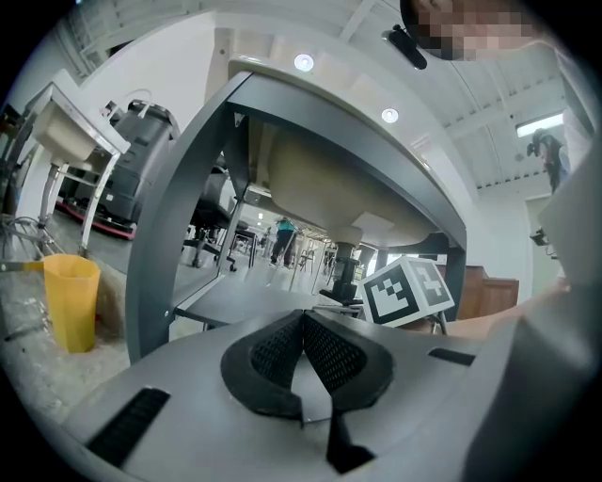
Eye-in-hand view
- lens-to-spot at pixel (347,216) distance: 299 millimetres
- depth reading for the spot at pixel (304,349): 96 millimetres
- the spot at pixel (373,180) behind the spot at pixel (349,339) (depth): 143 millimetres
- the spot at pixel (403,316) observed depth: 108 millimetres
